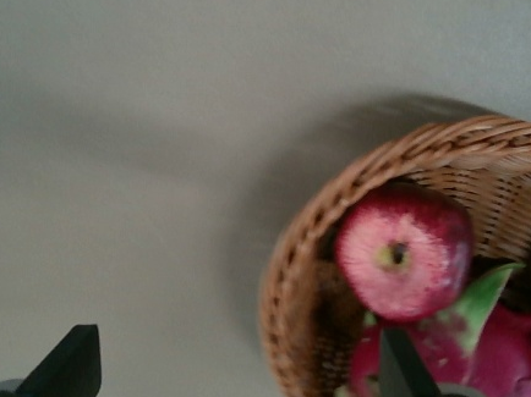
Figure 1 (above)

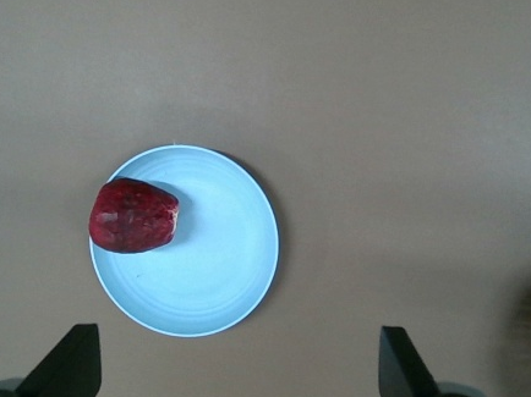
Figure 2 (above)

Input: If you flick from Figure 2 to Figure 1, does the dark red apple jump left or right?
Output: right
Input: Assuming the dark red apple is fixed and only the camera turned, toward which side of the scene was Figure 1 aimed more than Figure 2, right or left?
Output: left
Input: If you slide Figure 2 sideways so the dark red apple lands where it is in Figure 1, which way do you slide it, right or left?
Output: right
